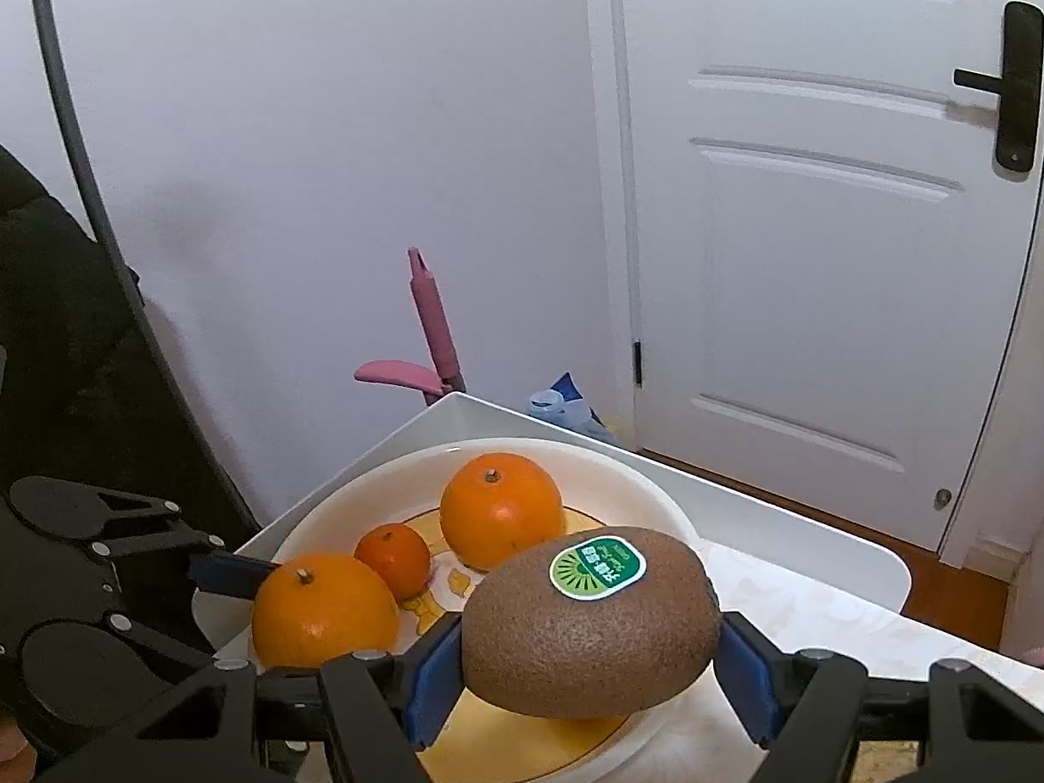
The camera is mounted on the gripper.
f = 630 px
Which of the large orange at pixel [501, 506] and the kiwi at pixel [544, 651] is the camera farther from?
The large orange

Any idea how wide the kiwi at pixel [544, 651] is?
54 millimeters

